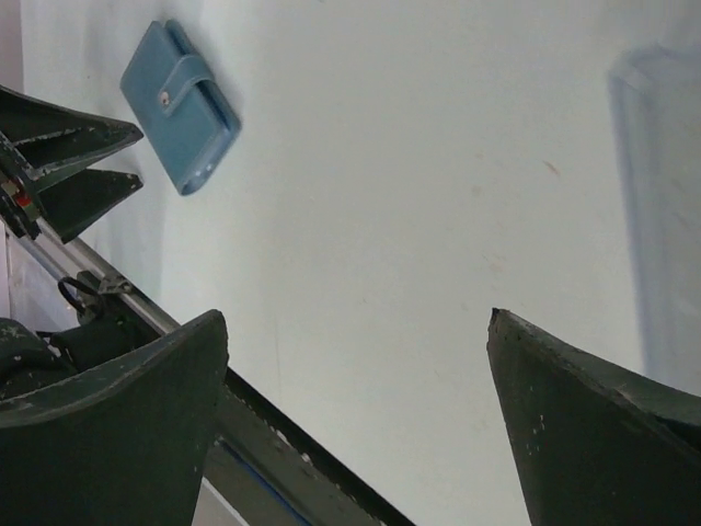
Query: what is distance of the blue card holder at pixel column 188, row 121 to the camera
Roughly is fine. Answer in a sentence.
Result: The blue card holder is at a depth of 13 in.
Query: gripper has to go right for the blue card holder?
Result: No.
